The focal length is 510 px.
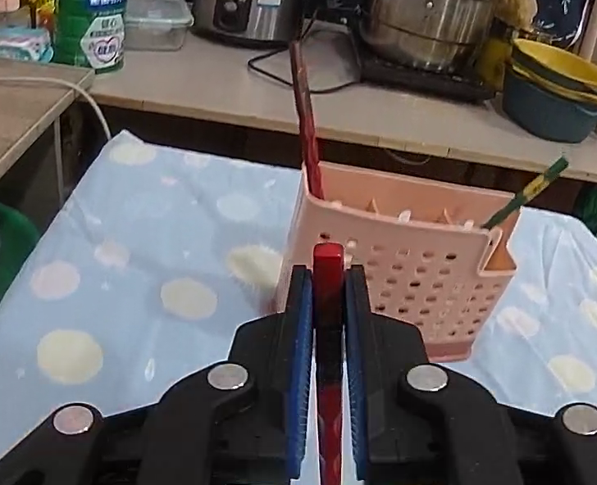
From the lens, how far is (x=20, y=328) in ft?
1.19

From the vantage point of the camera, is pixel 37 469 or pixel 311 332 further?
pixel 311 332

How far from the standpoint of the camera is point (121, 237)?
18.55 inches

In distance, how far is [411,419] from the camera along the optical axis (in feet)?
0.28

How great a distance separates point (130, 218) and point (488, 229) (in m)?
0.34

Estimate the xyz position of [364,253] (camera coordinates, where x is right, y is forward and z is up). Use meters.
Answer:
(0.046, 0.354, -0.008)

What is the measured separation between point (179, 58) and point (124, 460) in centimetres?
87.9

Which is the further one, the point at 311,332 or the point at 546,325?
the point at 546,325

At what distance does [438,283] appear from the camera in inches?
14.89

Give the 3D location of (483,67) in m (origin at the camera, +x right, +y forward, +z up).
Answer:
(0.425, 1.049, 0.391)

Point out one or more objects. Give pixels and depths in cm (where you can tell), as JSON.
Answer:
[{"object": "spotted blue tablecloth", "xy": [130, 296], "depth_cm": 41.7}, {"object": "green chopstick", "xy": [528, 192], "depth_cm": 32.6}, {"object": "red chopstick", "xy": [327, 444]}, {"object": "pink basket", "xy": [409, 272], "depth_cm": 36.3}]

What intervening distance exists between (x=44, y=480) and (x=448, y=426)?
0.07 m

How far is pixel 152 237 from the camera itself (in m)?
0.49

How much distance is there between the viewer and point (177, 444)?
0.250 feet

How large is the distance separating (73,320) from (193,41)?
0.73m

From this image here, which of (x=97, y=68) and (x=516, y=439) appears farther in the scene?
(x=97, y=68)

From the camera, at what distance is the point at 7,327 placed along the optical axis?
1.184 feet

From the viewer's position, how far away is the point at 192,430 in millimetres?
79
